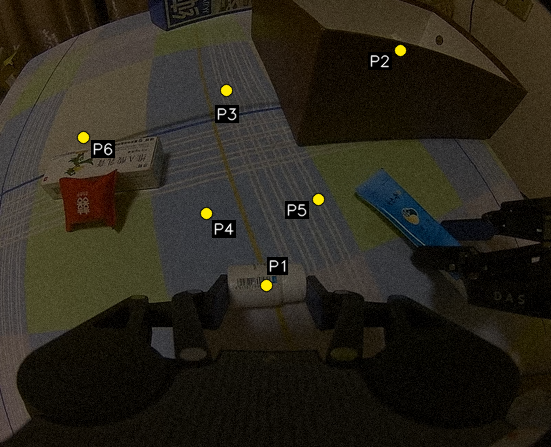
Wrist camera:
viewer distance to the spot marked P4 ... 196 mm
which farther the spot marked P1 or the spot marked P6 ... The spot marked P6
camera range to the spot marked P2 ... 144 mm
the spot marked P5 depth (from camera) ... 210 mm
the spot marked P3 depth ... 262 mm
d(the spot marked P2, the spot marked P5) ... 141 mm
